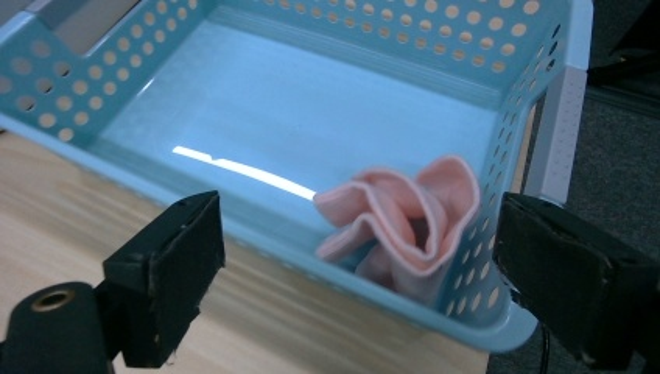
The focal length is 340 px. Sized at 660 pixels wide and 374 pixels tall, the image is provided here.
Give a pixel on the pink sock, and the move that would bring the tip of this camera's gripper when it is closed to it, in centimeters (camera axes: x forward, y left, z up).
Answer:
(405,217), offset (6.6, -3.1, -1.0)

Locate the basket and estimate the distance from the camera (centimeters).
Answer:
[296, 94], 26.7 centimeters

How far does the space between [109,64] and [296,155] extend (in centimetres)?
14.9

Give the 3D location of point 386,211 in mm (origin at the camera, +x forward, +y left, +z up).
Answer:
(169, -29, -12)

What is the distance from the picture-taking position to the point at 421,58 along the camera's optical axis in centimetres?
26.7

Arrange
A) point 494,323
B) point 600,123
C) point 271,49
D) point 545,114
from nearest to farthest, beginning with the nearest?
point 494,323
point 545,114
point 271,49
point 600,123

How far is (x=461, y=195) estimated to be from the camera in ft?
0.567

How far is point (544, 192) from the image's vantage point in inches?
5.41

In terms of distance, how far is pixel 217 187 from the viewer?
0.765ft

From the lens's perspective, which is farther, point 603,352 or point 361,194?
point 361,194

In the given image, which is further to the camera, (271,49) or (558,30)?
(271,49)

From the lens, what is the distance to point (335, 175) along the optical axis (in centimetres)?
23.5

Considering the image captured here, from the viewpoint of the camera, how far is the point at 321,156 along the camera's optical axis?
24.2 cm

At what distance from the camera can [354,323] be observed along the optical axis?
0.639 ft

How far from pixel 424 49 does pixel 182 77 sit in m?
0.196

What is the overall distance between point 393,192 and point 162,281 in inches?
5.26

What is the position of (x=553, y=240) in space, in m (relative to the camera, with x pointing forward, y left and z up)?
(0.072, -0.048, -0.012)

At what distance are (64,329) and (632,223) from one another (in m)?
1.160

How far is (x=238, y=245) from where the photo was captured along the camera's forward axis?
0.709 ft
